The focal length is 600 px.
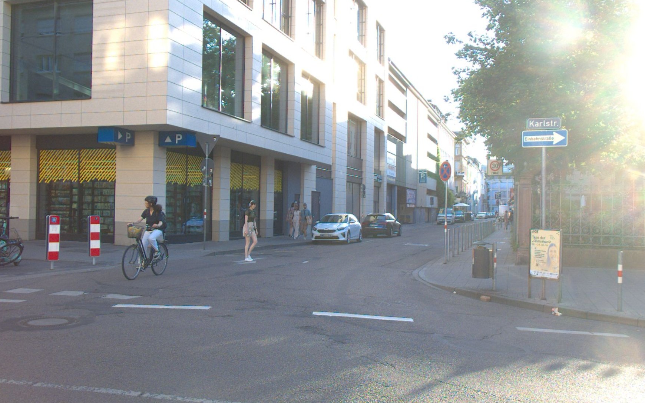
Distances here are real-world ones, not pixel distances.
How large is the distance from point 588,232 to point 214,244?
43.1 feet

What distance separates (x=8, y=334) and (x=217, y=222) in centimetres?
1790

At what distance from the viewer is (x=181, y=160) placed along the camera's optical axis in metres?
22.6

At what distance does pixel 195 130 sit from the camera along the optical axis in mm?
20156

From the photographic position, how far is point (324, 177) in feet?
124

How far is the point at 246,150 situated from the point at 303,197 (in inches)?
316

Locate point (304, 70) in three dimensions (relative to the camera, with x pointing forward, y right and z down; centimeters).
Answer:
(3021, -90, -633)

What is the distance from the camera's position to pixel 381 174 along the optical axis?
5409 centimetres

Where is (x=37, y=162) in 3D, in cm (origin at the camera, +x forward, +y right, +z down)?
(2217, -1059, -140)

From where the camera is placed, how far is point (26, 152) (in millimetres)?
21865

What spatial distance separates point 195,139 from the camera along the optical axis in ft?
67.5

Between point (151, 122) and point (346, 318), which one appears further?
point (151, 122)

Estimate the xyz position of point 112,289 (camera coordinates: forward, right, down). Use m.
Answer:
(11.04, -3.88, 1.55)

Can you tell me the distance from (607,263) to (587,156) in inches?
119

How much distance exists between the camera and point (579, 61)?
16841 millimetres

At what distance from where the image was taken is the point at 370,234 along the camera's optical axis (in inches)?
1486

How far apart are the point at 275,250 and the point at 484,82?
992cm

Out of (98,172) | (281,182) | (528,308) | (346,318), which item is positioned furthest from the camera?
(281,182)

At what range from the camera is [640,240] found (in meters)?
16.4

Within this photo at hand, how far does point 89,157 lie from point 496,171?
49.6ft

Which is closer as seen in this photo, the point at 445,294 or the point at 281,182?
the point at 445,294

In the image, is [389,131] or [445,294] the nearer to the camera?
[445,294]

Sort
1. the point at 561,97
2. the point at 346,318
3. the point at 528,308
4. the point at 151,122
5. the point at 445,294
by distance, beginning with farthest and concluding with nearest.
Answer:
the point at 151,122, the point at 561,97, the point at 445,294, the point at 528,308, the point at 346,318
